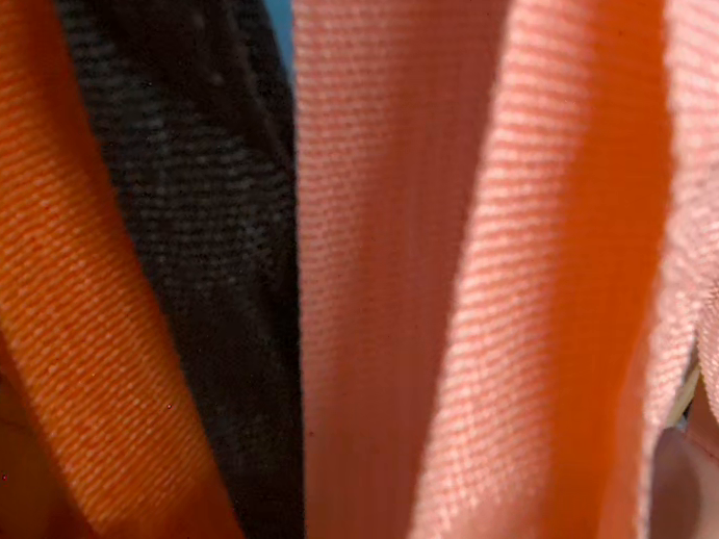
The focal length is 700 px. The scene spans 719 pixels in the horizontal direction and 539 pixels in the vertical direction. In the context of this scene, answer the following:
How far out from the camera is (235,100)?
73mm

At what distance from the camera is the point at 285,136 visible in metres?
0.076

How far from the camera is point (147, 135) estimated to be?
75 mm

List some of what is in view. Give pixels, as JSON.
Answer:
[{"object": "pink strap", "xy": [488, 163]}]

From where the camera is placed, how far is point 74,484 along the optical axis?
0.297 ft
